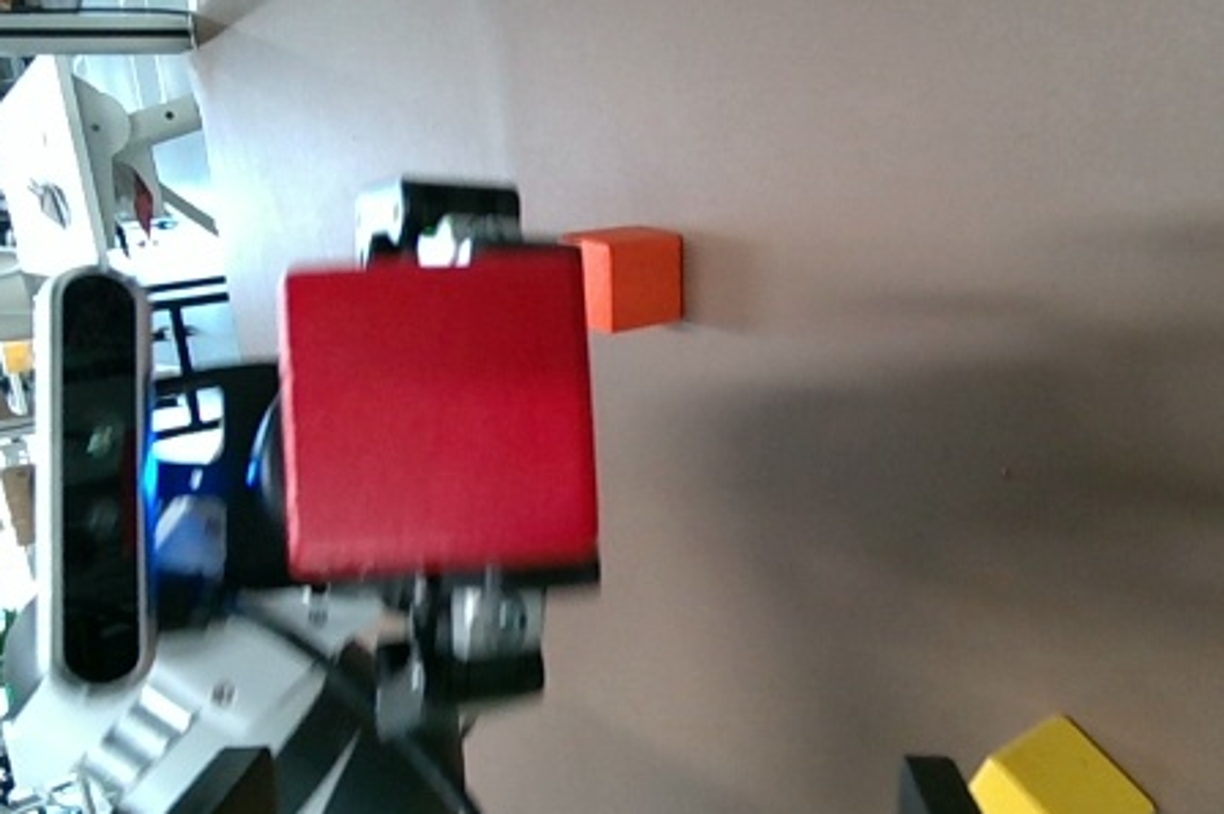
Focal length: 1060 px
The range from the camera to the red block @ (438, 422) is 195 mm.
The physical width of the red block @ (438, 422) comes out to 56 mm.
